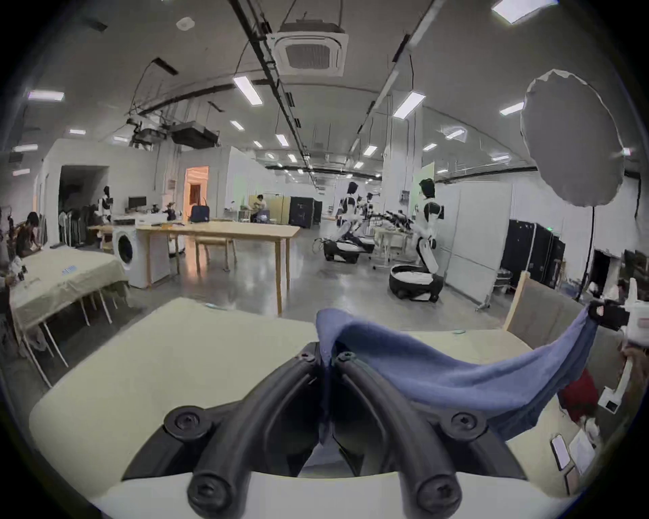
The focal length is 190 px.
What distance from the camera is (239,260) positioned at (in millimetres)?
3191

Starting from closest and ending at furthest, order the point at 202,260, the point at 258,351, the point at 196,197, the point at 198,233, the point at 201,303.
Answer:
the point at 258,351 < the point at 201,303 < the point at 198,233 < the point at 202,260 < the point at 196,197

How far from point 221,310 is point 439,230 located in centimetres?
352.3

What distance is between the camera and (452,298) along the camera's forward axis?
2.35 meters

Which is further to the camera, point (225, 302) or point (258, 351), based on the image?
point (225, 302)

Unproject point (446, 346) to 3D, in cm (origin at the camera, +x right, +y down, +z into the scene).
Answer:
(56.1, 39.8, 71.6)

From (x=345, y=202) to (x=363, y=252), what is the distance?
1614 mm

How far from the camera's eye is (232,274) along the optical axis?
252.9 centimetres

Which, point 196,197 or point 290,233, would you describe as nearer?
point 290,233

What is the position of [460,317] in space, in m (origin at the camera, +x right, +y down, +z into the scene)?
(1.608, 0.680, 1.841)

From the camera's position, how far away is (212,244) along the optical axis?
2.48 m

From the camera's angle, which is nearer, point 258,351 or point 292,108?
point 258,351

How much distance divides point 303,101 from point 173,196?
19.365 ft

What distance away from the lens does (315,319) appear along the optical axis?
5.605ft

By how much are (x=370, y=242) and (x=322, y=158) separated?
556.4cm

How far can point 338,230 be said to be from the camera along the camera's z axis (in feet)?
11.86

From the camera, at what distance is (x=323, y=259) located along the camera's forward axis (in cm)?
378.4

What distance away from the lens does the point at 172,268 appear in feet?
7.68

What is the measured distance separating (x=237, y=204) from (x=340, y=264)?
514.1 centimetres

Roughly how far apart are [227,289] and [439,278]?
2592 millimetres

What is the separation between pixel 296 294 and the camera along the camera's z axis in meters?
2.18

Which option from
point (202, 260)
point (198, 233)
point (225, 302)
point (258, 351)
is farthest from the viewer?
point (202, 260)

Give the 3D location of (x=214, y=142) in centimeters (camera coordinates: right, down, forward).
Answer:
(-383.0, -411.3, 514.1)
